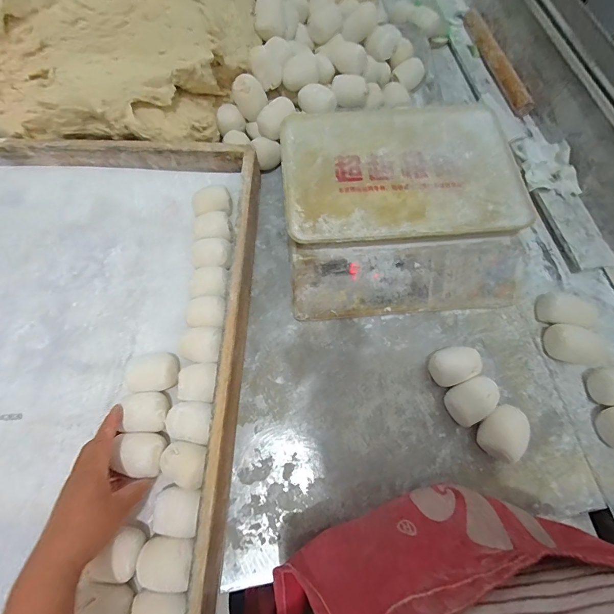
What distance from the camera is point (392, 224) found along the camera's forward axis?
0.480 m

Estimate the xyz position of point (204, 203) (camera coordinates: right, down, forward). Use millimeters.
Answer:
(-163, -165, 558)

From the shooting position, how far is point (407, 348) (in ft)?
1.680

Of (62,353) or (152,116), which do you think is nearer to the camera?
(62,353)

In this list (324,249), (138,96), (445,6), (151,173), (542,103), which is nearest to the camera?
(324,249)

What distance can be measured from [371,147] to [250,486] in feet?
1.655

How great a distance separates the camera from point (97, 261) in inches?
21.85

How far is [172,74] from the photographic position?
0.556 meters

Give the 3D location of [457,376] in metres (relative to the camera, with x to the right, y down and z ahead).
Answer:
(0.195, 0.089, 0.455)

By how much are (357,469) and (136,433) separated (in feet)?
0.913

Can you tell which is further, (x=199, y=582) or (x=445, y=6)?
(x=445, y=6)

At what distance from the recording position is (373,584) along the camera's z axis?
10.02 inches

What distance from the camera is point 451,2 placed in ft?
2.833

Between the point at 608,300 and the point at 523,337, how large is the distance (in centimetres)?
15.9

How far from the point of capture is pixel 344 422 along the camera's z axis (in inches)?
18.47

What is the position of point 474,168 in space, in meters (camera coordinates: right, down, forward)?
(0.245, -0.202, 0.515)

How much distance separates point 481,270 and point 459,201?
0.104 metres

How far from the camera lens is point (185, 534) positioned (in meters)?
0.384

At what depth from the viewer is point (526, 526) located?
0.347 m

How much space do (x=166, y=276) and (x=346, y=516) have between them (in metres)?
0.419

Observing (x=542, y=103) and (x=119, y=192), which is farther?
(x=542, y=103)

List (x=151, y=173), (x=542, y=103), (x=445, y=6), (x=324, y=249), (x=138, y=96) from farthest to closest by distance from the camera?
(x=445, y=6)
(x=542, y=103)
(x=151, y=173)
(x=138, y=96)
(x=324, y=249)

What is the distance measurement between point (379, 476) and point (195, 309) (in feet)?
1.077
